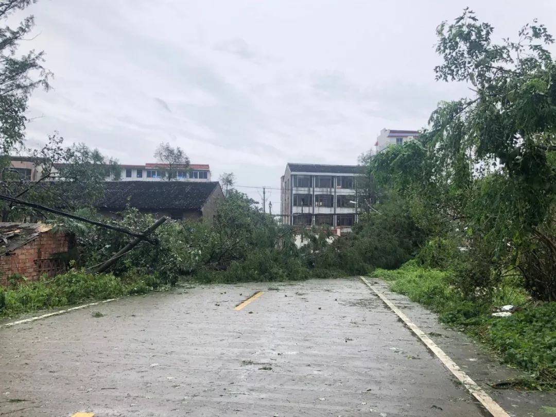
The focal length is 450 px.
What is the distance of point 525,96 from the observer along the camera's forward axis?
5.38 meters

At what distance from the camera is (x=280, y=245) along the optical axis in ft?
67.7

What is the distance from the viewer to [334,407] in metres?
4.18

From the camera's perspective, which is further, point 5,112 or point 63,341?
point 5,112

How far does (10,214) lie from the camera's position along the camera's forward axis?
18.2 meters

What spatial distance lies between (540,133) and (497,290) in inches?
228

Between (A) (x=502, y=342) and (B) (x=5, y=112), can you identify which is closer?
(A) (x=502, y=342)

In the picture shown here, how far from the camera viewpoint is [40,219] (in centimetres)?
1966

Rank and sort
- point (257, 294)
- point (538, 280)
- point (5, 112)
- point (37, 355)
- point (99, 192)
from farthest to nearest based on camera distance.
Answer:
point (99, 192) > point (5, 112) > point (257, 294) > point (538, 280) > point (37, 355)

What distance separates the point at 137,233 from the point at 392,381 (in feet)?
36.7

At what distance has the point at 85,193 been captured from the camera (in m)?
22.1

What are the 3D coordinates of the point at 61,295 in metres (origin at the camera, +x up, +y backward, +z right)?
(-2.13, -11.12, -5.29)

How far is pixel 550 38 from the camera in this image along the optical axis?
629 cm

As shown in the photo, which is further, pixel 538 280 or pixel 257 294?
pixel 257 294

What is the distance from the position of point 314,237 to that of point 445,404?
687 inches

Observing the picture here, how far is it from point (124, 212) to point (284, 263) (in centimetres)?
694

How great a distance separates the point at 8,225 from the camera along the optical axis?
13.9 meters

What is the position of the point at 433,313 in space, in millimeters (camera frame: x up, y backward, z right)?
(-2446, -10562, 3606)

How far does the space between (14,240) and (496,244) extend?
493 inches

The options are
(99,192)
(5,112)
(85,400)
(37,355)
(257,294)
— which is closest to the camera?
(85,400)

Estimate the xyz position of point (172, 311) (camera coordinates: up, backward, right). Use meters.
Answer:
(-2.26, -9.99, -2.33)

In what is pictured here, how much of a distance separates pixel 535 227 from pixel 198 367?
5.81 m

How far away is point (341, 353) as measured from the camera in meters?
6.25
